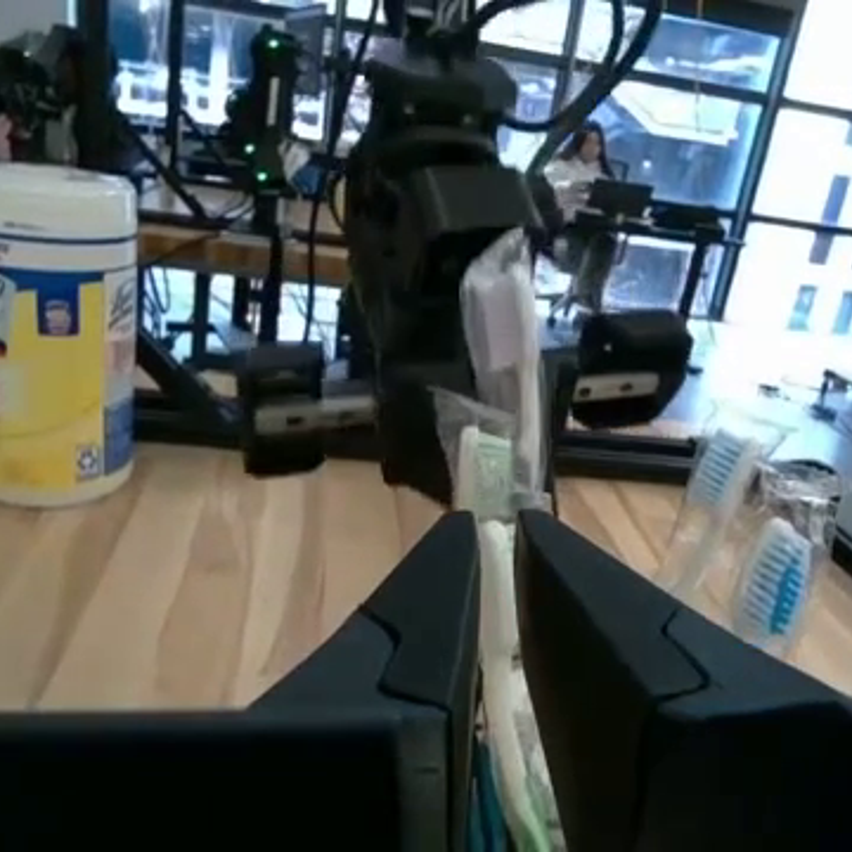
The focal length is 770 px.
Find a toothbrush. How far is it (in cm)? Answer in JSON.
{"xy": [779, 566], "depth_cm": 19.6}
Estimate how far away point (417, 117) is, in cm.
30.7
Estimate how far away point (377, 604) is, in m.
0.08
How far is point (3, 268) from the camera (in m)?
0.45
